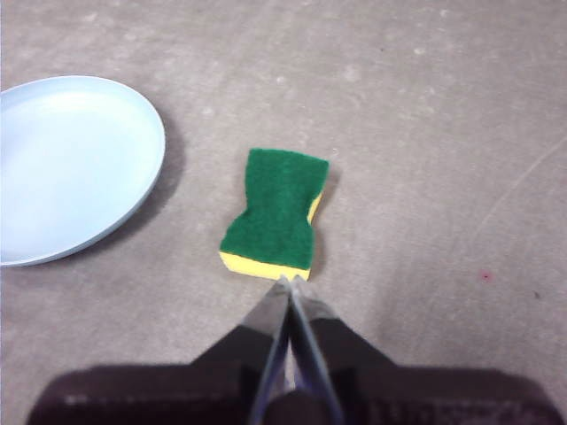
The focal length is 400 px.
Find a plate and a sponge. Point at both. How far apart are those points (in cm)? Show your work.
Plate: at (83, 137), depth ≈ 37.8 cm
Sponge: at (268, 243), depth ≈ 29.0 cm
Offset across the image ≈ 20.1 cm
Depth offset = 37.8 - 29.0 = 8.8 cm
Straight-line distance = √(offset across the image² + depth offset²) = √(20.1² + 8.8²) = 21.9 cm
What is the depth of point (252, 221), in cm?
30.1
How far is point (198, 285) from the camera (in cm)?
30.8
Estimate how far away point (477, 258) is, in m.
0.320
